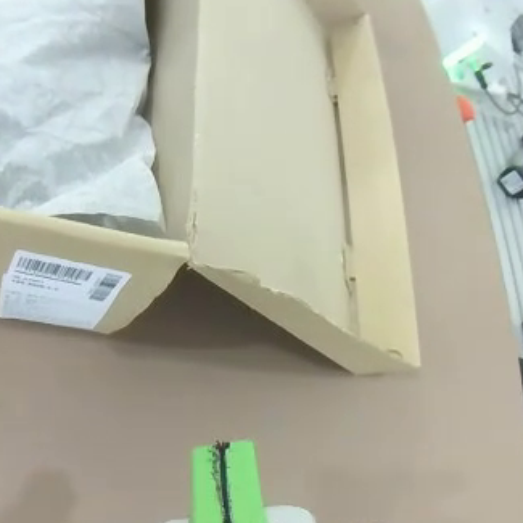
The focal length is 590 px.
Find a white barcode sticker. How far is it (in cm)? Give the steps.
Location: (65, 288)
Opposite edges: (3, 282), (111, 304)
Apparent span = √((111 - 3)² + (304 - 282)²) = 110 px
Real span ≈ 5.1 cm
Distance from the camera = focal length × real span / apparent span = 590 × 5.1 / 110 = 27.4 cm
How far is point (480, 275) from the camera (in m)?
0.489
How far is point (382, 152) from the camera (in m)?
0.438
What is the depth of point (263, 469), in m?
0.344
